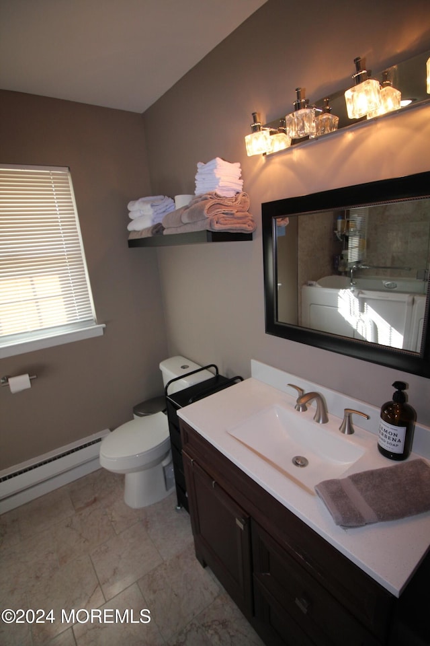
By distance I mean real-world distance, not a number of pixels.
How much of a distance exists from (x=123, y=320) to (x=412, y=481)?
1956 millimetres

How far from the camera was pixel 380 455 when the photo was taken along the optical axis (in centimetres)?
100

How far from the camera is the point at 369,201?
97 cm

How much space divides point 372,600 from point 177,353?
1903 millimetres

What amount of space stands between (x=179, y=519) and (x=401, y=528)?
4.89 feet

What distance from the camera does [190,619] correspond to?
1362 millimetres

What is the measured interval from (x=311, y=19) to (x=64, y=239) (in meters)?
1.70

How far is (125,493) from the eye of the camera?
2021mm

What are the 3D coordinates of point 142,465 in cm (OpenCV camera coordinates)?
(-43, 85, 182)

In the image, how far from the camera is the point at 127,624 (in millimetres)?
1363

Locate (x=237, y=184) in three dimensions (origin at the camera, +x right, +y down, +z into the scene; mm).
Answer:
(103, -637, 1395)

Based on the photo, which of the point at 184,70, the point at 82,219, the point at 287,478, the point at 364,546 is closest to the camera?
the point at 364,546

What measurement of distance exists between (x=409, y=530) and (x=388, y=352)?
1.64 feet

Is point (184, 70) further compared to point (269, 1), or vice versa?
point (184, 70)

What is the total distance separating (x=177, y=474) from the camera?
5.94 feet

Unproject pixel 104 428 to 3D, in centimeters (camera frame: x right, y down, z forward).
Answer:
(-85, 81, 234)

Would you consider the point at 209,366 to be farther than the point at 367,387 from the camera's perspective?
Yes

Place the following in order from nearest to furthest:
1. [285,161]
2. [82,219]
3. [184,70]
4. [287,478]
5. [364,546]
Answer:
1. [364,546]
2. [287,478]
3. [285,161]
4. [184,70]
5. [82,219]

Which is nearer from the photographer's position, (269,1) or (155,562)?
(269,1)

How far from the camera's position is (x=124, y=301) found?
2268 millimetres

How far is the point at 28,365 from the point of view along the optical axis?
1970mm

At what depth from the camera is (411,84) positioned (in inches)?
32.1

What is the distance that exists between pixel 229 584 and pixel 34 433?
153cm
